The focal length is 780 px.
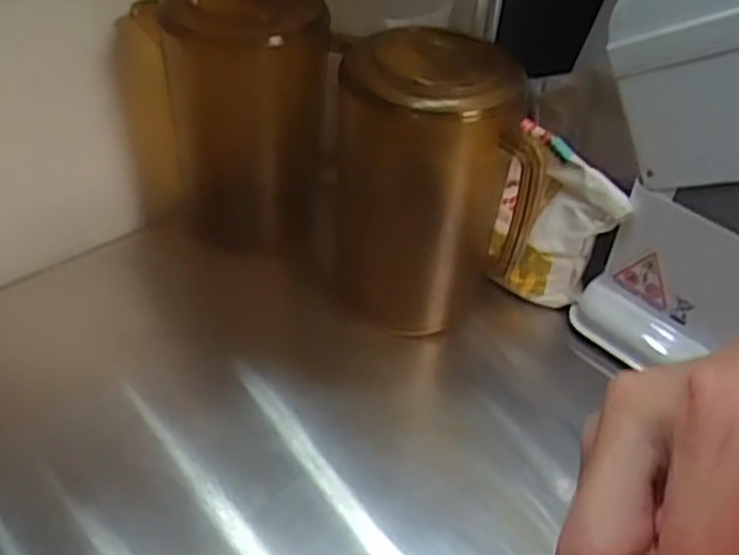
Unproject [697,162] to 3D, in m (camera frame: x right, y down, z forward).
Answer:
(0.306, -0.107, 0.728)

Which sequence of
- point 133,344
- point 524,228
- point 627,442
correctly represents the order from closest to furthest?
point 627,442 < point 524,228 < point 133,344

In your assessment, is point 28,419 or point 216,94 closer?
point 216,94

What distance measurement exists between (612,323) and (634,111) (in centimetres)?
25.4

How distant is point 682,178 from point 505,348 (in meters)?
0.28

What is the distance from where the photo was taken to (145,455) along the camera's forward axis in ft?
4.04

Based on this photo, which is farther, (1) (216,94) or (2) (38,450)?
(2) (38,450)

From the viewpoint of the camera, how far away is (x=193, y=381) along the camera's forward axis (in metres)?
1.13

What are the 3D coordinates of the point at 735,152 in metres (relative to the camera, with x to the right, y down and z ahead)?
(0.328, -0.112, 0.699)

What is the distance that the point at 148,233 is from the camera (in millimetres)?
984

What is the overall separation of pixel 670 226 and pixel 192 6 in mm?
556

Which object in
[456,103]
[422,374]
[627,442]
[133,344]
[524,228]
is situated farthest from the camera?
[133,344]

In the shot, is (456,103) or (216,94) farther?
(216,94)

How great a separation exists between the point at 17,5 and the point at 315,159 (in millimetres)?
390

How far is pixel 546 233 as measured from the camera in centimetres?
87.0

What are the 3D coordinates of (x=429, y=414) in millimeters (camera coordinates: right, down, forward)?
(68, 156, 883)

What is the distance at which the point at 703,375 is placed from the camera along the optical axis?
0.18 metres

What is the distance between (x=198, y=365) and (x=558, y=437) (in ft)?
1.67

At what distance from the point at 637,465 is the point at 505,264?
643mm

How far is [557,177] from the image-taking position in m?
0.84

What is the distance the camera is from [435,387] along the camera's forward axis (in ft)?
2.91

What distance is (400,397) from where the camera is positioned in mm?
872

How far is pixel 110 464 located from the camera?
4.018ft
